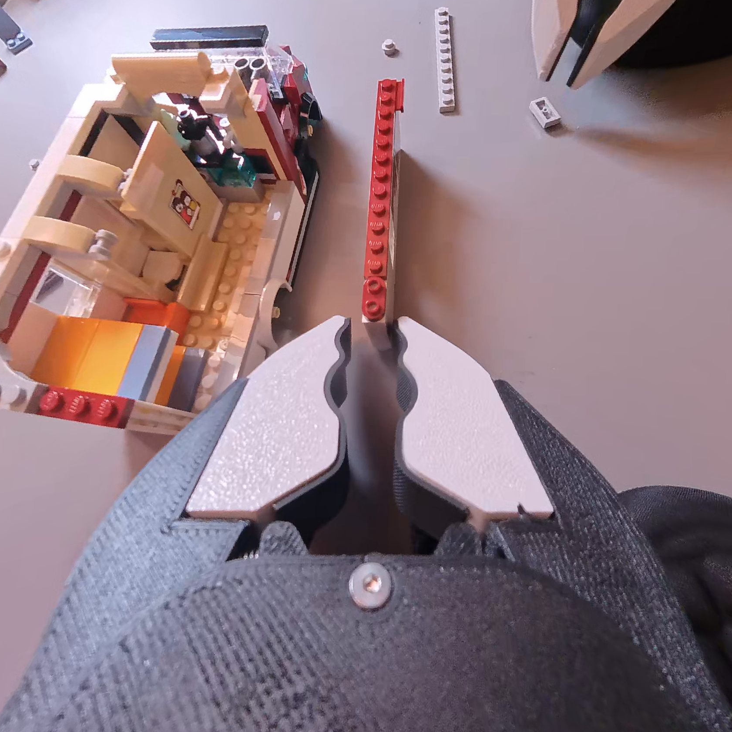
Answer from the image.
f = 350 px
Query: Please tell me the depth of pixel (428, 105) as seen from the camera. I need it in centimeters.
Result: roughly 18.5 cm
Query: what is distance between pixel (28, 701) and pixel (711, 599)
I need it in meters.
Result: roughly 0.147 m
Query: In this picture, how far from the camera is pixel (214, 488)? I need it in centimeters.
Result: roughly 6.9 cm
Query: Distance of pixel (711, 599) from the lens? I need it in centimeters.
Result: roughly 9.8 cm
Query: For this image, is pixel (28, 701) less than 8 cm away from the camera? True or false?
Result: true
